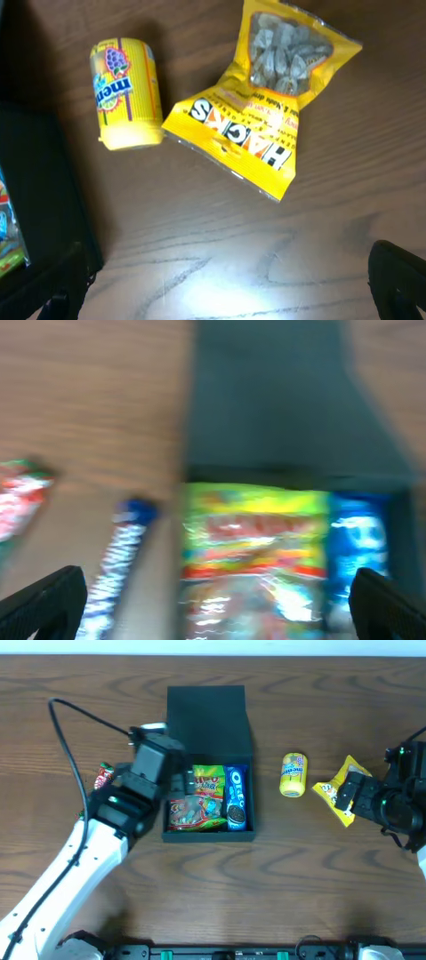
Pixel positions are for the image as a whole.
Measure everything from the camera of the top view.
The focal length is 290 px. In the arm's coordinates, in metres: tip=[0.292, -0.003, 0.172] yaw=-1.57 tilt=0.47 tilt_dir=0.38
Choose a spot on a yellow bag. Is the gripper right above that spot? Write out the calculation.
Yellow bag: pixel (266, 98)
Going straight down, the gripper lands at: (260, 195)
Error right in the picture ≈ 0.009 m
Error up in the picture ≈ 0.080 m
Picture right, in the arm's axes = (cos(yaw), sin(yaw)) = (cos(-1.57), sin(-1.57)) = (0.001, -1.000)
Picture up, in the arm's axes = (-sin(yaw), cos(yaw)) = (1.000, 0.001)
Move = error right · picture right + error up · picture up = 0.009 · (0.001, -1.000) + 0.080 · (1.000, 0.001) = (0.080, -0.009) m
Goal = tip + move = (0.292, -0.003) + (0.080, -0.009) = (0.372, -0.012) m
Distance to move = √(0.080² + (-0.009)²) = 0.081 m
Lined up (within 0.02 m)? 0.081 ≥ 0.02, so no
